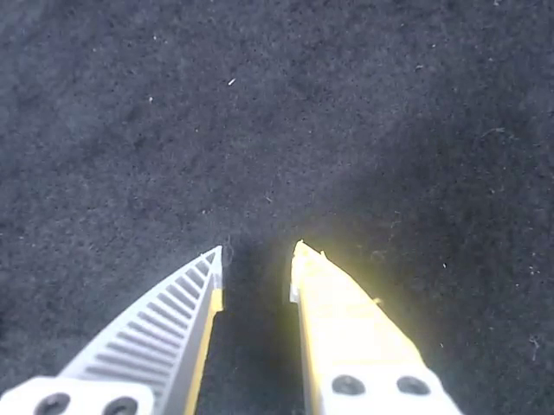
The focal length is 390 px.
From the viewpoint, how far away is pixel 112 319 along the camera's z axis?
13.2 cm

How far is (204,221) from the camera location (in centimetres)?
13.0

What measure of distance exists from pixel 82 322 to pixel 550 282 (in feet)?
0.538

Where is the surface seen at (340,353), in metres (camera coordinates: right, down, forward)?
(0.015, 0.031, 0.082)

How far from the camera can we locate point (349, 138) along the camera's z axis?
5.16 inches

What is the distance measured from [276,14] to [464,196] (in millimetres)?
88

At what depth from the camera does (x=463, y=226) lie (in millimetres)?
137

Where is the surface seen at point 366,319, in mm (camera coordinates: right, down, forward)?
(23, 28, 93)

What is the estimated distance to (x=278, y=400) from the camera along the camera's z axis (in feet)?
0.455

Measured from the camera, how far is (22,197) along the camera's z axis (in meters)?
0.128

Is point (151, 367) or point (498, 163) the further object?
point (498, 163)

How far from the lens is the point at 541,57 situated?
13.4 cm

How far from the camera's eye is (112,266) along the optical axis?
5.13 inches

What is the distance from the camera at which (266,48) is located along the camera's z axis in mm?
127

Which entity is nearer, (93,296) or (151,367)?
(151,367)

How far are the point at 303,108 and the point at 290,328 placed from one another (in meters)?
0.075

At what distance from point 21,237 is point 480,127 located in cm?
15.7

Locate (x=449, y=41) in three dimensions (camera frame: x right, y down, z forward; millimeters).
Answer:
(61, -53, 131)

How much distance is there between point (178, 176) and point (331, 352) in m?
0.074

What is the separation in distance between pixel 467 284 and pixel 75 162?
5.48 inches
